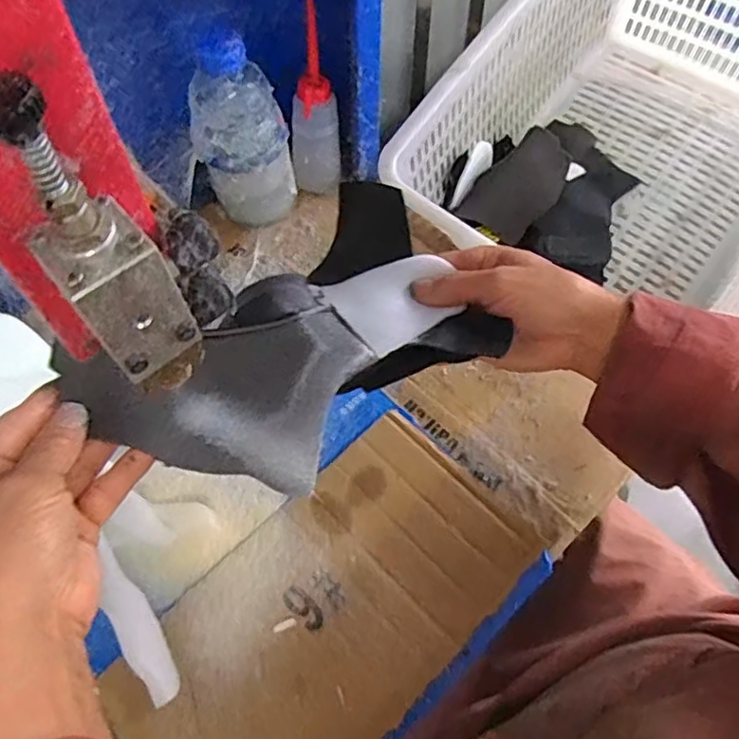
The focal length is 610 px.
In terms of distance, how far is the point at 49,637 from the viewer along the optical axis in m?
0.254

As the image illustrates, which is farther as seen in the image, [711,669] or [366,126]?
[366,126]

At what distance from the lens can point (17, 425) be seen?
0.314m

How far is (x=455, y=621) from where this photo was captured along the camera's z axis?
436 mm

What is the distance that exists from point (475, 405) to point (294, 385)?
230 millimetres

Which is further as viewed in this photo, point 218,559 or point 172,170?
point 172,170

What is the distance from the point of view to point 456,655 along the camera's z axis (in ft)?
1.399

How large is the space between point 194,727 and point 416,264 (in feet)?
1.115

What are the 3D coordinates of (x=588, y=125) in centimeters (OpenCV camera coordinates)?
(31.3, -34.8, 88.1)

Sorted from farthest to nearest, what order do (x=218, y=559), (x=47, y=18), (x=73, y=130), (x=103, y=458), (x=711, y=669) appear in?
(x=218, y=559) → (x=711, y=669) → (x=103, y=458) → (x=73, y=130) → (x=47, y=18)

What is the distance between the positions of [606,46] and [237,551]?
0.899 metres

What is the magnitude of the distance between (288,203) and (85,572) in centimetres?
43.7

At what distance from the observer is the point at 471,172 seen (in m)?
0.811

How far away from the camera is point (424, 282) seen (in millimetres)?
419

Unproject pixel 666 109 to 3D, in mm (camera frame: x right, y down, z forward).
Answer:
(425, -373, 885)

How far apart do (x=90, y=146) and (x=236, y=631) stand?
0.341m

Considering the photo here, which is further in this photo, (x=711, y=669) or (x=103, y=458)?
(x=711, y=669)

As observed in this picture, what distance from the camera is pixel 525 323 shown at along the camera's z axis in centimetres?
38.3

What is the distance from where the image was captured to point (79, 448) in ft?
1.019

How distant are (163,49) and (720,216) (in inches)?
27.91

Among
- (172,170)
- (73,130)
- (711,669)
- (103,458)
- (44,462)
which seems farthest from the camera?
(172,170)

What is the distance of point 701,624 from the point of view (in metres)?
0.443

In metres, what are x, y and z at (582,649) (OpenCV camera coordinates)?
(0.167, 0.219, 0.485)
